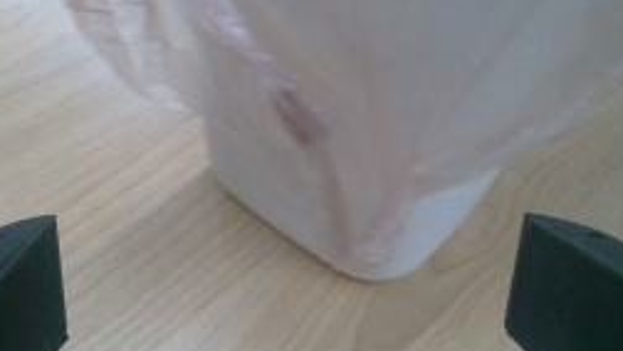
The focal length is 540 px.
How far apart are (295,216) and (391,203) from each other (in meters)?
0.040

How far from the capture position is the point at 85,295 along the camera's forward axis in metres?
0.193

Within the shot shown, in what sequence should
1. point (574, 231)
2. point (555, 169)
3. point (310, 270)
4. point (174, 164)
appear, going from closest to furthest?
point (574, 231)
point (310, 270)
point (174, 164)
point (555, 169)

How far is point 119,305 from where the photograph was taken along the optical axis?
193 mm

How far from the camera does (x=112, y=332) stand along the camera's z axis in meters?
0.185

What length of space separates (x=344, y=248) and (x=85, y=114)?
14.6 cm

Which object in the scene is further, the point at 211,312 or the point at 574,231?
the point at 211,312

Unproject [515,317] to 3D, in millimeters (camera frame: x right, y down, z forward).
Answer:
(36, 26, 102)

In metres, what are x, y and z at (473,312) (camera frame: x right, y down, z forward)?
(0.060, 0.052, 0.210)

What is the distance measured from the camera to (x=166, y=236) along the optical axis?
0.706 feet

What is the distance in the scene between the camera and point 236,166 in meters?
0.213

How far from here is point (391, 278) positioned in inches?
8.42

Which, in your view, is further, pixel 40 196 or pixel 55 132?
pixel 55 132

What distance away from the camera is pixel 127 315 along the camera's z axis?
19.0 centimetres

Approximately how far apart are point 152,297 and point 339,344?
7.2 cm

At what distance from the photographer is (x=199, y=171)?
0.239 m

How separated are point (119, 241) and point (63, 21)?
0.165 metres

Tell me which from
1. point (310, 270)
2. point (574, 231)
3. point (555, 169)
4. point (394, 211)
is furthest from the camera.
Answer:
point (555, 169)

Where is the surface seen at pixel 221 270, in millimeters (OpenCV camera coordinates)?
(-36, 38, 208)

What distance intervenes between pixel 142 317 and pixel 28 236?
119mm

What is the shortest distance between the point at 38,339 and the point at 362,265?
141mm

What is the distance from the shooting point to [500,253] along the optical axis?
0.229 m

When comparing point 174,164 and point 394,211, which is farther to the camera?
point 174,164
